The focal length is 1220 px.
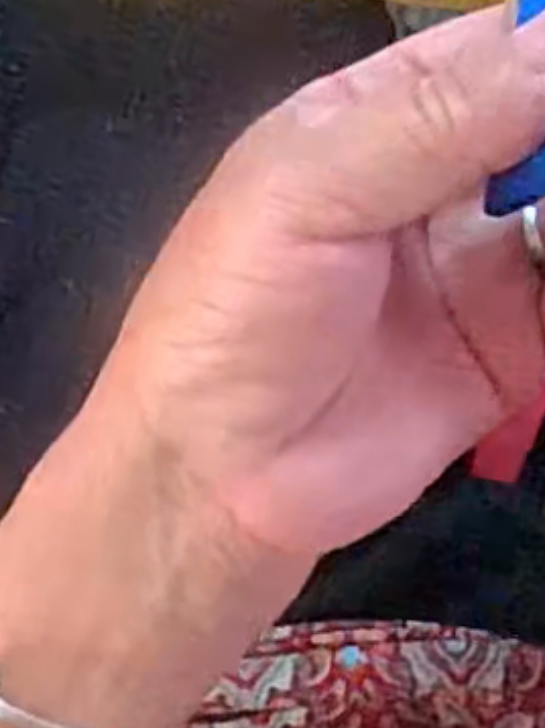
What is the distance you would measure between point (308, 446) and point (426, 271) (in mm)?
44

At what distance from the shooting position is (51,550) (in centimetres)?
24.5

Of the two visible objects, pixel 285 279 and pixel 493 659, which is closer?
pixel 285 279

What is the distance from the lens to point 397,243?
0.246 m

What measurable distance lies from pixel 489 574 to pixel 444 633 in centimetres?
8.7

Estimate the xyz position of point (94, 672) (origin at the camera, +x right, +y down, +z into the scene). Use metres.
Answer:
(-0.036, 0.062, 0.249)

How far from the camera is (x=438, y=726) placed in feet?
1.083

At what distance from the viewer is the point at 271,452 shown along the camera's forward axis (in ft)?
0.750

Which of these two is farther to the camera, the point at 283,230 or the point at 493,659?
the point at 493,659

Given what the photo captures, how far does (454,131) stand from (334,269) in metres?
0.032

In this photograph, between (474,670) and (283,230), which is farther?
(474,670)

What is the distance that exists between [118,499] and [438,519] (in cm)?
23.9

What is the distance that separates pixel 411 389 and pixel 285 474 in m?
0.033

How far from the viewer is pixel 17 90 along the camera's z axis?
0.576 meters

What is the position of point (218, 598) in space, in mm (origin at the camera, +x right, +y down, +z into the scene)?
(-11, 47, 246)

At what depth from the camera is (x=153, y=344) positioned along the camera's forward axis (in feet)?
0.744

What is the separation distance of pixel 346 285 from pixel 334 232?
0.012 metres

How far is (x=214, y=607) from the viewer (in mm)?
247

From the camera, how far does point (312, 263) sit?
0.215m

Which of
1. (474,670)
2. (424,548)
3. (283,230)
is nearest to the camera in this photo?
(283,230)

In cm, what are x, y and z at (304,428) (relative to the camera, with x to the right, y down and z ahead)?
(0.6, 1.2, 23.0)

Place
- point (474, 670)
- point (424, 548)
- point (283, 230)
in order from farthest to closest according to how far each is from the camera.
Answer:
point (424, 548) → point (474, 670) → point (283, 230)

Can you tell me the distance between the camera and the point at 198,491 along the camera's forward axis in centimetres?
23.3
